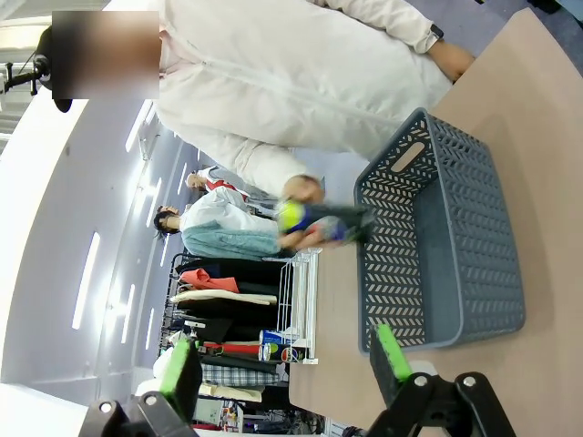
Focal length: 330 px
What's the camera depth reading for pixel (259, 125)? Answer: 24.5 inches.
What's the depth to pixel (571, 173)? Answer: 11.1 inches.
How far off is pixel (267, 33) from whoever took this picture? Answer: 20.5 inches.
